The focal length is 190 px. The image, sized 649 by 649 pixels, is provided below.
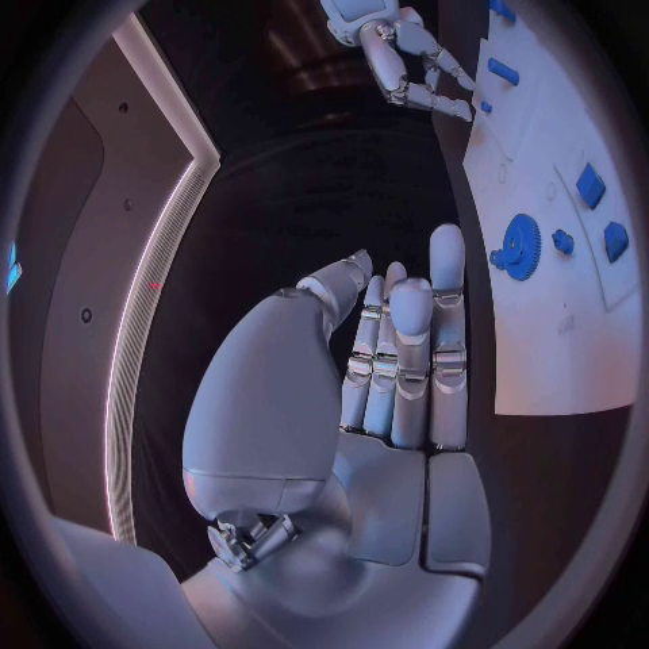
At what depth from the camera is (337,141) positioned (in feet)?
2.848

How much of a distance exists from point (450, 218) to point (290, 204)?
713 mm

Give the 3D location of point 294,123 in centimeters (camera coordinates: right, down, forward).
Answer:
(-23.9, -116.3, 101.9)

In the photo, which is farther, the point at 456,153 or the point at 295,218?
the point at 295,218

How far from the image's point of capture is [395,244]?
24.36 inches

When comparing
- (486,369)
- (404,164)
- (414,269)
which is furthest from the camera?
(404,164)

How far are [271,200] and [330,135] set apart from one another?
50.5 cm

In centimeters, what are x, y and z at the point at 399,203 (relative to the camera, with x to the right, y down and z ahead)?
(29.1, -39.6, 65.6)

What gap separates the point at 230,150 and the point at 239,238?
1.021 m

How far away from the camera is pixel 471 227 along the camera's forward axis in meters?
0.250

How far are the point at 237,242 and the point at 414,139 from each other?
1.036 metres

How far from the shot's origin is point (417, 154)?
0.702m

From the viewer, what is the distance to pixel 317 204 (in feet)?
2.520

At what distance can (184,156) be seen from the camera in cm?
97.8

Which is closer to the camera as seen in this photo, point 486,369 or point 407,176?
point 486,369

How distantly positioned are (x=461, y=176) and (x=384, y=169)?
1.879 feet

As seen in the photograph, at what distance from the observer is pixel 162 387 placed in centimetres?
76.1

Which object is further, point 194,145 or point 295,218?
point 194,145

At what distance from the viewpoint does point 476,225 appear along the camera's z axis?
0.756 feet

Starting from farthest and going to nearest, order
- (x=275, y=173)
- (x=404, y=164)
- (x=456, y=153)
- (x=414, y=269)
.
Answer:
(x=275, y=173), (x=404, y=164), (x=414, y=269), (x=456, y=153)

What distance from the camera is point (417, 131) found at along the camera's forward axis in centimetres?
74.5

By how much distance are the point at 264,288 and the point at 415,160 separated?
2.797 feet

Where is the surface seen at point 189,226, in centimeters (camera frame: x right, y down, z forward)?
(-102.8, -59.6, 109.0)
